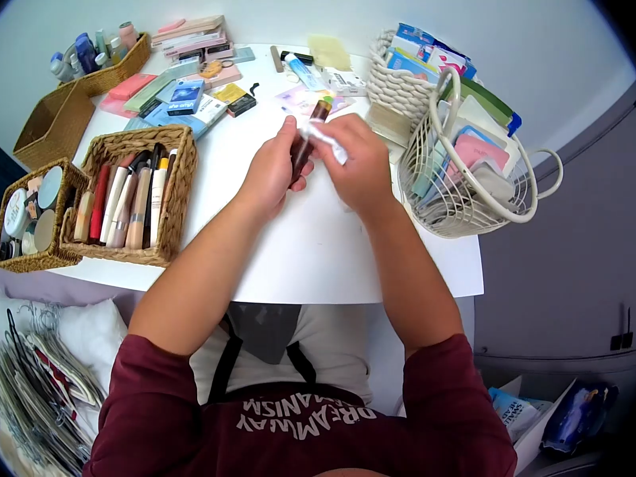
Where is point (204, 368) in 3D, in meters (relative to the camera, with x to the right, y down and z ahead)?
(-0.217, 0.257, 0.392)

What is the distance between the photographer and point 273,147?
0.784ft

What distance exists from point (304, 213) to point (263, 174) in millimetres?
119

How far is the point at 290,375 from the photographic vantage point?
417 mm

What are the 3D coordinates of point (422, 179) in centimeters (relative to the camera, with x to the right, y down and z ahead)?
(15.7, -8.6, 33.4)

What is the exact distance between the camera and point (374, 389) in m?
0.615

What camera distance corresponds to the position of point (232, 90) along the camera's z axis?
1.242ft

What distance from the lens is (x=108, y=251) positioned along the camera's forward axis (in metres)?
0.215

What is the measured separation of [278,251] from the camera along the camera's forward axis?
13.18 inches

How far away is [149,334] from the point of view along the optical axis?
0.205 metres

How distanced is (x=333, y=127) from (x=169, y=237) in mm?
231

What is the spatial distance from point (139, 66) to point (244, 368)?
73.1cm

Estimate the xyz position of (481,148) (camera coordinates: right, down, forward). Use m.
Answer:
(0.250, -0.134, 0.292)

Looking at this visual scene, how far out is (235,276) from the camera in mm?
269

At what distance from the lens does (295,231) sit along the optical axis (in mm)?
341

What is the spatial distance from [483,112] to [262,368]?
60.1 cm

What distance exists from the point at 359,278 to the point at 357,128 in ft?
0.673

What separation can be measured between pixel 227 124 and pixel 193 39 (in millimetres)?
244
